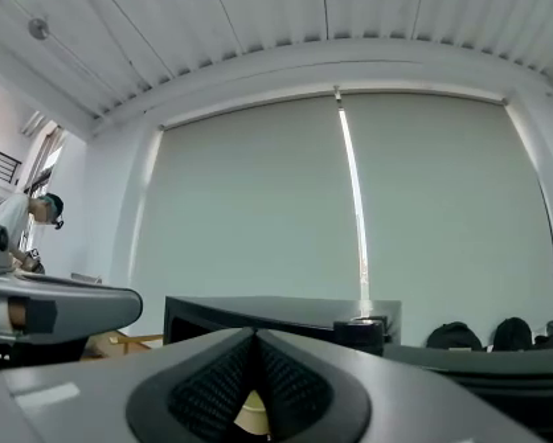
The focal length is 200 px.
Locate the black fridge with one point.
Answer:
(279,314)

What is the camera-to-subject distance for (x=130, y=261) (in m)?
1.426

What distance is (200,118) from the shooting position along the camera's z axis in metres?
1.746

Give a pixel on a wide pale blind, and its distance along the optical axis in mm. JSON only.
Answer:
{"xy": [279, 204], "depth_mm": 1341}

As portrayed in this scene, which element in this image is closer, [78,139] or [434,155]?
[434,155]

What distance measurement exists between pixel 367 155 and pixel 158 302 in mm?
1878

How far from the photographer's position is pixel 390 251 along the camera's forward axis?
1.127 metres

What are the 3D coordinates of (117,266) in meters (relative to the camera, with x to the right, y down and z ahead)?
(-1.281, 0.356, 1.297)

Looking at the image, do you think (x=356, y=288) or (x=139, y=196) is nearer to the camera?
(x=356, y=288)

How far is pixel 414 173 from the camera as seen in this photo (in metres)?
1.232

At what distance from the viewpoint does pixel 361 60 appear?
4.419 feet

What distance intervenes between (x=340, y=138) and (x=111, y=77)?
7.654 ft

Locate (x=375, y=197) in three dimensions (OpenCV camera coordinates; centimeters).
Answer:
(63.5, -15.6, 123.8)

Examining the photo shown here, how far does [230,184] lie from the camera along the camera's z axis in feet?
4.790

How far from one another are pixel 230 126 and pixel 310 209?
103.5cm

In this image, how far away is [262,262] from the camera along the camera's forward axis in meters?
1.247

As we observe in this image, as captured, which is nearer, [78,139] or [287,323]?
[287,323]

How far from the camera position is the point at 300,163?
140.1 cm

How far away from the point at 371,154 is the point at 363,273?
81.5cm
